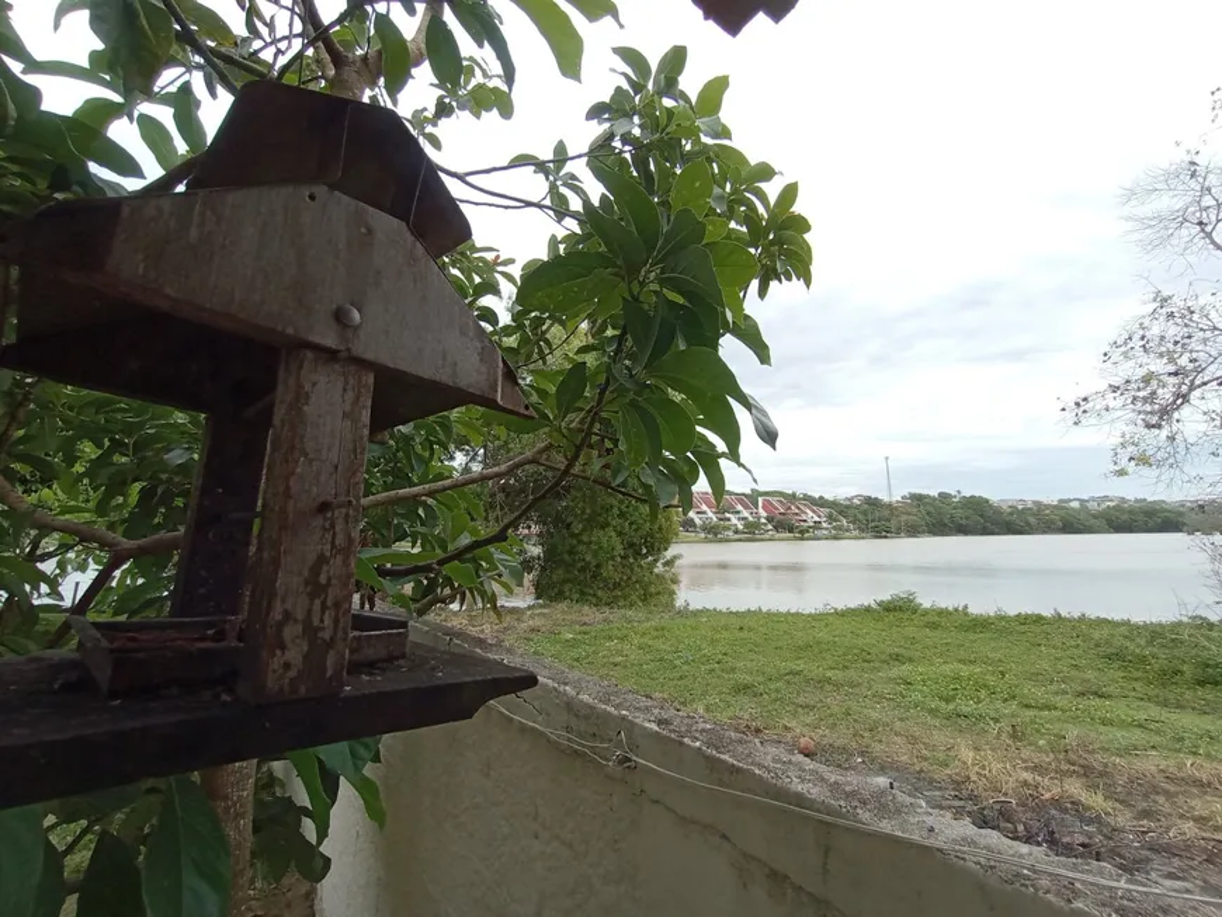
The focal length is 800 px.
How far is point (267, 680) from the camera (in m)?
0.543
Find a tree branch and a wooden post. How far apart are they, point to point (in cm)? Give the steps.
Tree branch: pixel (528, 503), depth ≈ 103.5 cm
Wooden post: pixel (306, 528), depth ≈ 57.4 cm
Offset in the image plane ≈ 11.2 cm
Depth offset = 103.5 - 57.4 = 46.1 cm
Total distance = √(offset in the image plane² + depth offset²) = √(11.2² + 46.1²) = 47.4 cm
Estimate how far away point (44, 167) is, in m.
0.690
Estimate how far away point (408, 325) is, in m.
0.640
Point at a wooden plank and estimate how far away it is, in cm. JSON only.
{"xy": [292, 291], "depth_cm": 58.4}
